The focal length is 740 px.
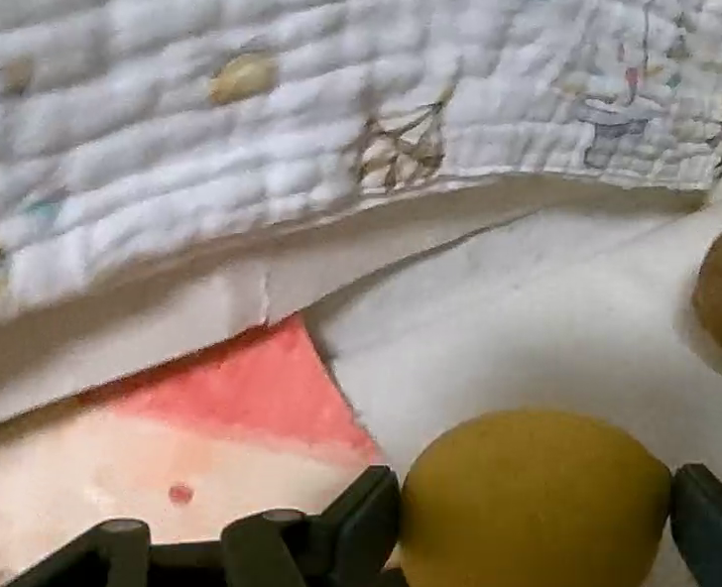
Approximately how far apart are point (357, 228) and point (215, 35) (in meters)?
0.083

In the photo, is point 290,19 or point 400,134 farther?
point 400,134

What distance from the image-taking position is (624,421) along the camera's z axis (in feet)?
0.743

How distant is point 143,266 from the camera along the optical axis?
179mm

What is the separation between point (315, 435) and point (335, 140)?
9.2 centimetres

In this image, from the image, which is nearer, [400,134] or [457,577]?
[457,577]

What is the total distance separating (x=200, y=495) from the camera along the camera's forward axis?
0.689ft

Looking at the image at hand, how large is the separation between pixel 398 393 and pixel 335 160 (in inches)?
3.42

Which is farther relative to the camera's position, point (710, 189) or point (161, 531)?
point (710, 189)

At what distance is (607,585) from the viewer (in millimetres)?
133

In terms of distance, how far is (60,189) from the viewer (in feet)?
0.519

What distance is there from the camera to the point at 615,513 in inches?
5.28

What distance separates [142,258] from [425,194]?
96 millimetres

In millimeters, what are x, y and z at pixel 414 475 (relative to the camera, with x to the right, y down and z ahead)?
(11, 39, 154)

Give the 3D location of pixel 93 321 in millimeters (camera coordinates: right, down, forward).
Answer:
(-73, 7, 190)

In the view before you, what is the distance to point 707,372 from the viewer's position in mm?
242

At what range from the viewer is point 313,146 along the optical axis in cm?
18.6
